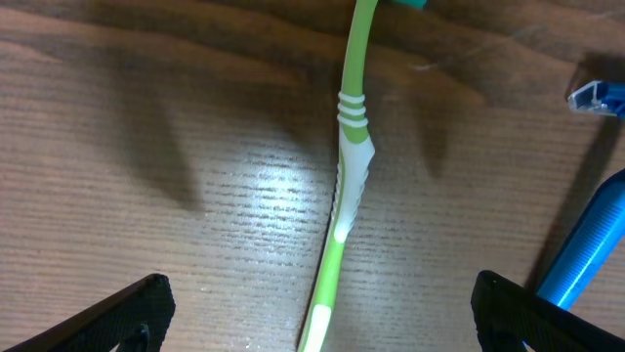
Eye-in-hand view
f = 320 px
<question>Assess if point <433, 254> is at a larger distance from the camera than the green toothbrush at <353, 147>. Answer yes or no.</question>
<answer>Yes</answer>
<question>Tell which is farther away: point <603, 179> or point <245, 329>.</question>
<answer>point <245, 329></answer>
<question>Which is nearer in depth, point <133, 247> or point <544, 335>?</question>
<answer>point <544, 335></answer>
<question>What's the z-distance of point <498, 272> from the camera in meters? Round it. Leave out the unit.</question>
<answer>0.14</answer>
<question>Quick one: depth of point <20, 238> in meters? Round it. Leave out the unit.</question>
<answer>0.12</answer>
